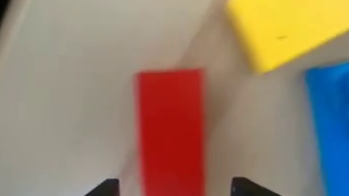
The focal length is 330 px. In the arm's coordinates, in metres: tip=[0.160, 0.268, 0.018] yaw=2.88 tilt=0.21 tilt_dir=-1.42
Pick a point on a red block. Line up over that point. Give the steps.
Red block: pixel (171, 161)
Where the gripper would land: (176, 184)
Error right in the image ≈ -0.002 m
Error up in the image ≈ 0.009 m
Image right, in the arm's axes = (cos(yaw), sin(yaw)) = (cos(2.88), sin(2.88)) = (-0.966, 0.259)
Image up, in the arm's axes = (-sin(yaw), cos(yaw)) = (-0.259, -0.966)
Move = error right × image right + error up × image up = -0.002 × (-0.966, 0.259) + 0.009 × (-0.259, -0.966) = (0.000, -0.009) m
Goal = tip + move = (0.160, 0.268) + (0.000, -0.009) = (0.160, 0.259) m
Distance to move = √(0.000² + (-0.009)²) = 0.009 m
Lined up already (within 0.02 m)? 0.009 < 0.02, so yes
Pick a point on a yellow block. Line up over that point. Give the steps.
Yellow block: pixel (338, 5)
Where the gripper would land: (176, 184)
Error right in the image ≈ 0.049 m
Error up in the image ≈ 0.061 m
Image right, in the arm's axes = (cos(yaw), sin(yaw)) = (cos(2.88), sin(2.88)) = (-0.966, 0.259)
Image up, in the arm's axes = (-sin(yaw), cos(yaw)) = (-0.259, -0.966)
Move = error right × image right + error up × image up = 0.049 × (-0.966, 0.259) + 0.061 × (-0.259, -0.966) = (-0.063, -0.046) m
Goal = tip + move = (0.160, 0.268) + (-0.063, -0.046) = (0.097, 0.222) m
Distance to move = √((-0.063)² + (-0.046)²) = 0.078 m
Lined up already (within 0.02 m)? 0.078 ≥ 0.02, so no
